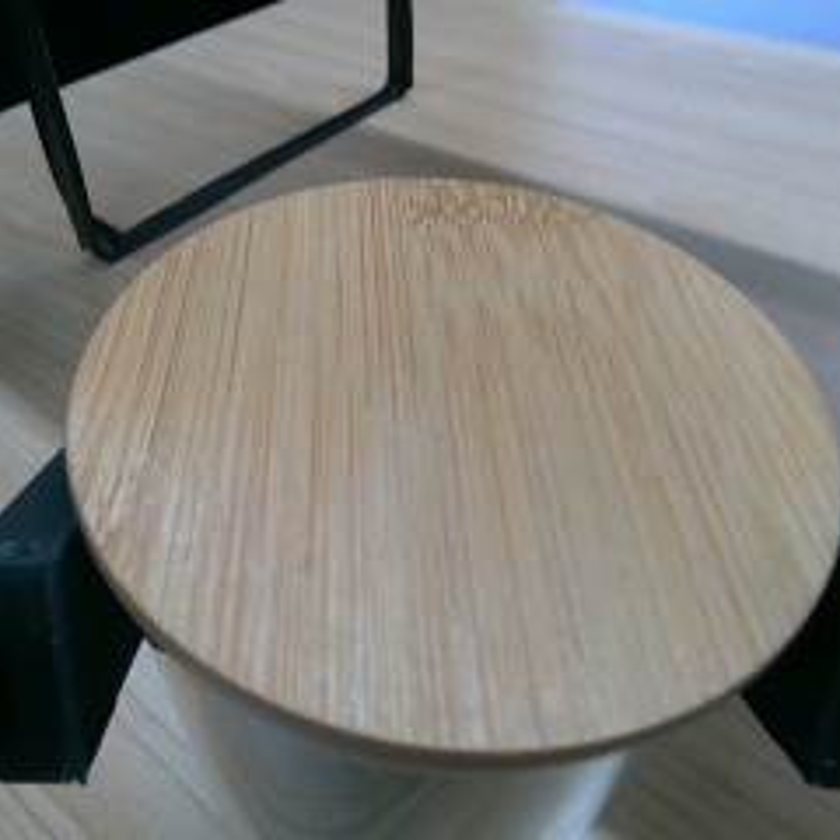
A grasp on the wooden lid requires a jaw opening of about 5.5 cm.
